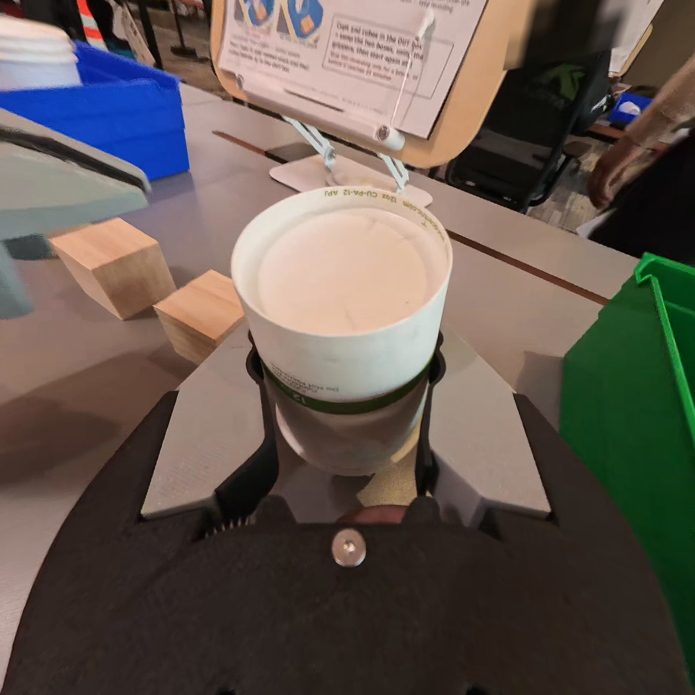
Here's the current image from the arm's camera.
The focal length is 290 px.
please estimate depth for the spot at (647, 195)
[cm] The camera is 58cm from the spot at (647, 195).
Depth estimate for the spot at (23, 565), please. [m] That's 0.14m.
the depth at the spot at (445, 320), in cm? 29cm from the camera.
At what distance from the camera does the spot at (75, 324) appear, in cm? Approximately 23cm.
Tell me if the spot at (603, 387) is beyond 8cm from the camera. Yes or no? yes
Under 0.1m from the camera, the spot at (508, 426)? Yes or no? yes
